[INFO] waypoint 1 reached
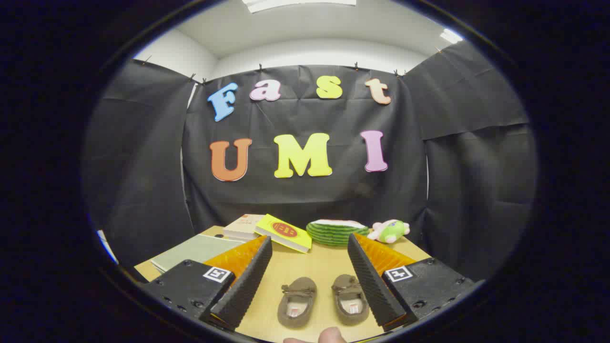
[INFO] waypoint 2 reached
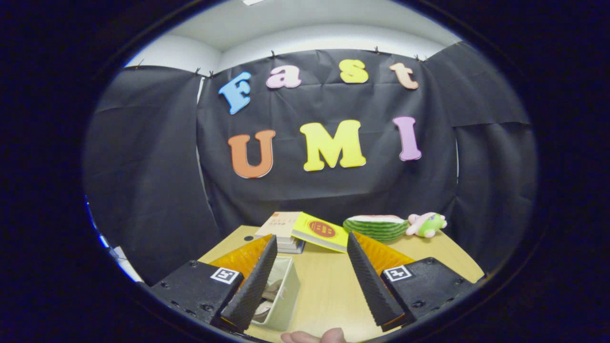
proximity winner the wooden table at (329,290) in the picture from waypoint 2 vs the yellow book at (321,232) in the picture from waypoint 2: The wooden table.
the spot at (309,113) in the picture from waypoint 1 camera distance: 38 inches.
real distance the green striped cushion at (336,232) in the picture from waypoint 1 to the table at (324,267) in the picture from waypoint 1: 8 inches.
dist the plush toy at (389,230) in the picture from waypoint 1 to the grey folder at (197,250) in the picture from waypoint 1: 30 inches.
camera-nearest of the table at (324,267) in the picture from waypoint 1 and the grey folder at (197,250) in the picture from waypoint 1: The grey folder.
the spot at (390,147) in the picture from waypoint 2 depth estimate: 33 inches.
